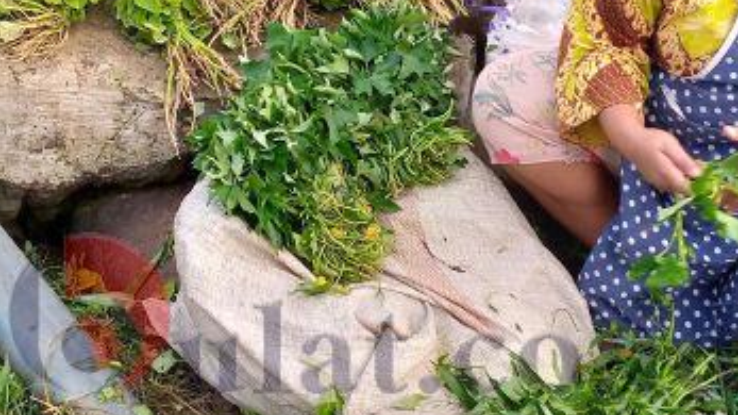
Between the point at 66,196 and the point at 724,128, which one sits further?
the point at 66,196

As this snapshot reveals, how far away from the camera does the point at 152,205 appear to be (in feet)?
11.7

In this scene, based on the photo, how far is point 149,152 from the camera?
3481 mm

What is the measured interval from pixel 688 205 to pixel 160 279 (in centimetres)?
138

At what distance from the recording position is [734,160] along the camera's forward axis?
8.83 feet

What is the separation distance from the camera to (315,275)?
3.00m

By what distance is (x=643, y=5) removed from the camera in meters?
2.95

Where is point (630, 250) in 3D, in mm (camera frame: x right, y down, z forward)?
(613, 100, 3084)

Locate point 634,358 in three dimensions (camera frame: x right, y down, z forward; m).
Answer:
(0.62, 0.35, 3.06)

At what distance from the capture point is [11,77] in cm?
337

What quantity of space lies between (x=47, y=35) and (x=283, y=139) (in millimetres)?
752

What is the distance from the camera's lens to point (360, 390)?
9.32ft

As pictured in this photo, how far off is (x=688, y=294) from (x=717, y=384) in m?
0.22

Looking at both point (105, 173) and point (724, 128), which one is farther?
point (105, 173)

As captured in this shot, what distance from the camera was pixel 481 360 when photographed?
2.96 m

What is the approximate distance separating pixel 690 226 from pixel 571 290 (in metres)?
0.32

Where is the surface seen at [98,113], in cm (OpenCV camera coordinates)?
(-70, -24, 342)

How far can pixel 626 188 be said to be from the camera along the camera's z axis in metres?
3.08

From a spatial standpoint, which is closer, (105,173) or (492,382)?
(492,382)

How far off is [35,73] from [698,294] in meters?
1.75

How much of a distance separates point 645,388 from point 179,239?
112 cm
